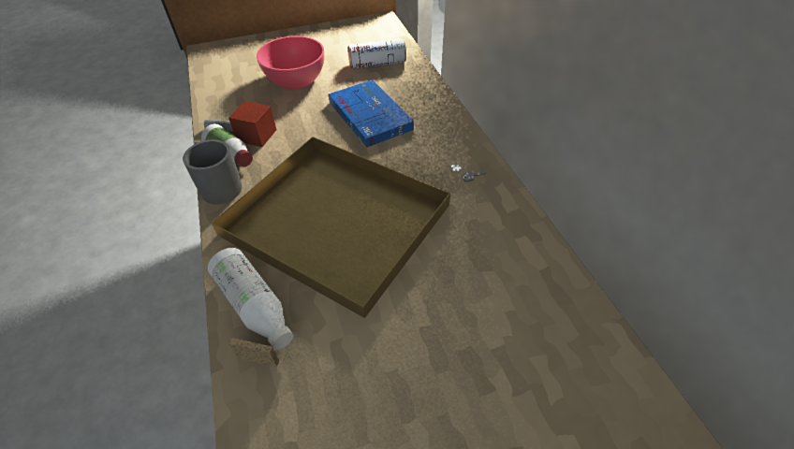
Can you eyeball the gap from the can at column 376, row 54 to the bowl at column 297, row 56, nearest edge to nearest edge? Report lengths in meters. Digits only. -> 0.056
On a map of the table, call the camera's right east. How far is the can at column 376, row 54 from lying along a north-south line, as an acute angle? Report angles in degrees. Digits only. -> 80
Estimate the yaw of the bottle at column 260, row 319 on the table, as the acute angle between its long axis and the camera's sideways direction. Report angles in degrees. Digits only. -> 50
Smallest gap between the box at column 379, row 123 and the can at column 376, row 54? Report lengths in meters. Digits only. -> 0.073
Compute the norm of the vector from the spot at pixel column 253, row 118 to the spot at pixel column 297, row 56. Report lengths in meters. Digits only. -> 0.294
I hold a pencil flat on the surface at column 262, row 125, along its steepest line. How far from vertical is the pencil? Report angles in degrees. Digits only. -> 0
